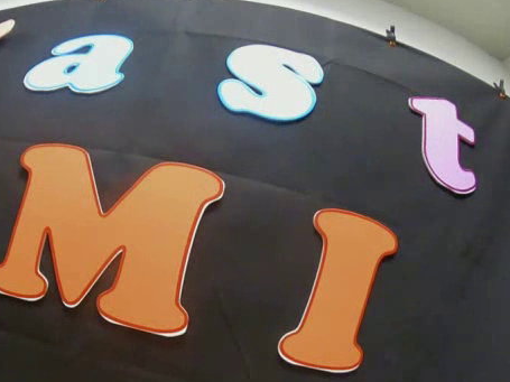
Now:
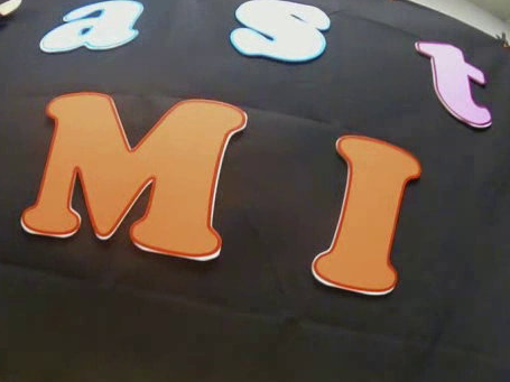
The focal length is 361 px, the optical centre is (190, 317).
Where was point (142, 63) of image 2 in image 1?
[124, 113]
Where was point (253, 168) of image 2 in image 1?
[227, 242]
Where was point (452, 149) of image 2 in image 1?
[431, 219]
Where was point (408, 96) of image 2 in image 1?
[394, 161]
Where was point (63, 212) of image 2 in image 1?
[30, 274]
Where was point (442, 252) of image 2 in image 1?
[410, 327]
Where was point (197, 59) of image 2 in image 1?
[181, 113]
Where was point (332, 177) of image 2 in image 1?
[306, 254]
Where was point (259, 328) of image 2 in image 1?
out of view
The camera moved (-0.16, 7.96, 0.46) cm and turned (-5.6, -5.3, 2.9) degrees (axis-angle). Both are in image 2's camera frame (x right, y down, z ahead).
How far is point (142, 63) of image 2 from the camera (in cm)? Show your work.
In image 1: (124, 113)
Lens distortion: too large to triangulate
Depth by eye: about 51.9 cm
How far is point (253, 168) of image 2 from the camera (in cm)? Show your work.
In image 1: (227, 242)
Lens distortion: too large to triangulate
Depth by eye: about 53.7 cm
